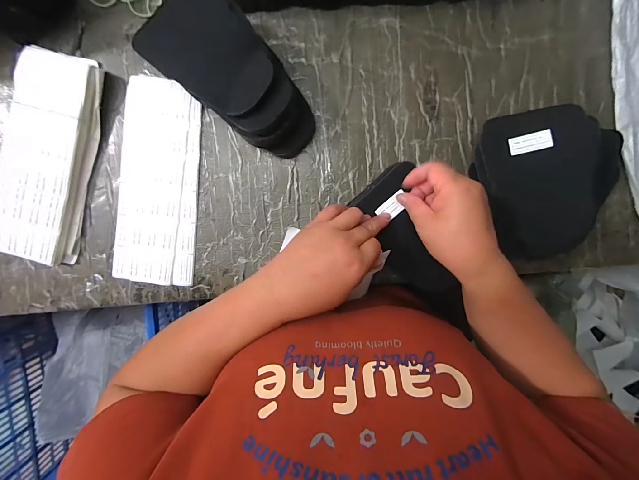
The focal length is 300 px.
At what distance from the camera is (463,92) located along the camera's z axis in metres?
0.385

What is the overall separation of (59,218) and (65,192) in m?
0.035

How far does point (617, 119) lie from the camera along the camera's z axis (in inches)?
14.88

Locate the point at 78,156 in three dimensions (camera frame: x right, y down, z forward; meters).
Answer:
(-0.306, -0.106, 0.375)

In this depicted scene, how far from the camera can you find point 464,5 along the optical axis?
14.75 inches

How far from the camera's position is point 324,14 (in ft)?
1.240

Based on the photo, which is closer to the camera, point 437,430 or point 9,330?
point 437,430

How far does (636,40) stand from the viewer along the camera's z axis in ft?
1.214

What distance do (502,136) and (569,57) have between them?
148mm

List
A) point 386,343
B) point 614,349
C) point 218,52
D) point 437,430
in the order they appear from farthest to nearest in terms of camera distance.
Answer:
1. point 614,349
2. point 218,52
3. point 386,343
4. point 437,430

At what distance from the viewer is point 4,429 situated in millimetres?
659

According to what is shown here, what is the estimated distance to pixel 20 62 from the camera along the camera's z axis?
35.3 cm

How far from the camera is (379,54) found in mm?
383

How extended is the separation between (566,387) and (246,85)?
1.455 ft

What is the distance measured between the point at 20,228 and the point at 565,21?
738 mm

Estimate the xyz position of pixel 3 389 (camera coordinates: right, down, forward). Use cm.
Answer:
(-70.6, 33.4, 65.9)

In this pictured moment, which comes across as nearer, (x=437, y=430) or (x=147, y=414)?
(x=437, y=430)

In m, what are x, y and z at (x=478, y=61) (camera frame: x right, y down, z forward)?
(0.205, -0.230, 0.381)

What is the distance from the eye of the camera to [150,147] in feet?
1.272

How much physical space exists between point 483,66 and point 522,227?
0.700 feet

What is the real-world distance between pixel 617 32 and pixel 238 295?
0.549 metres

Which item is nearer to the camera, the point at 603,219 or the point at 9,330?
the point at 603,219

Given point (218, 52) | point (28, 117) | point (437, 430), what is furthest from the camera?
point (28, 117)
